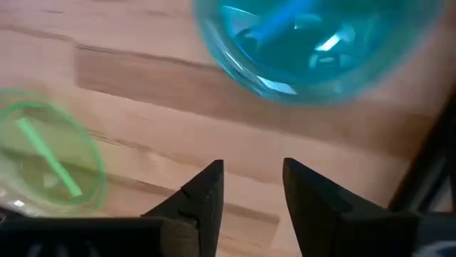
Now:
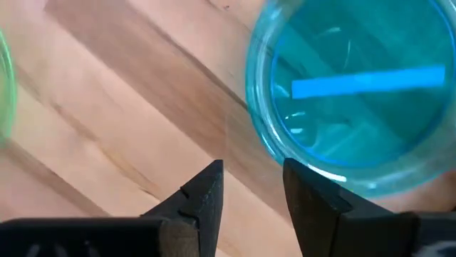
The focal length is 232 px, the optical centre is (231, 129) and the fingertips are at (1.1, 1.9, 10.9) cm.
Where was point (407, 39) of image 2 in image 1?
out of view
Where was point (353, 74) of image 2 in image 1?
out of view
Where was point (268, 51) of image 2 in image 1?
[215, 19]
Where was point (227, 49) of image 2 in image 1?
[188, 37]
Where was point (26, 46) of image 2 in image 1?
[82, 113]
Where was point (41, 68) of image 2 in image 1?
[97, 122]
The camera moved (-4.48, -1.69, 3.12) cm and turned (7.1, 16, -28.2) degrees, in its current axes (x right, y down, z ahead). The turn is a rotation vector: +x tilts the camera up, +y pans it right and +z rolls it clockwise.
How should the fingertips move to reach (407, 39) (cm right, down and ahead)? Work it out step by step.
In image 1: out of view, so can't triangulate
Depth by eye ≈ 14.6 cm
Right of the camera = (x − centre x) × depth ÷ focal length = (407 − 231) × 14.6 ÷ 232 = 11.1 cm
Down from the camera = (y − centre y) × depth ÷ focal length = (39 − 129) × 14.6 ÷ 232 = -5.7 cm
From the fingertips = (right, down, depth) − fingertips = (11.1, -5.7, 14.6) − (1.1, 1.9, 10.9) = (10.0, -7.6, 3.7) cm
Between the fingers? no
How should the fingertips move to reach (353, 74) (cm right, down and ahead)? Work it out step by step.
In image 1: out of view, so can't triangulate
Depth by eye ≈ 15.0 cm
Right of the camera = (x − centre x) × depth ÷ focal length = (353 − 231) × 15.0 ÷ 232 = 7.9 cm
Down from the camera = (y − centre y) × depth ÷ focal length = (74 − 129) × 15.0 ÷ 232 = -3.6 cm
From the fingertips = (right, down, depth) − fingertips = (7.9, -3.6, 15.0) − (1.1, 1.9, 10.9) = (6.8, -5.5, 4.1) cm
Between the fingers? no
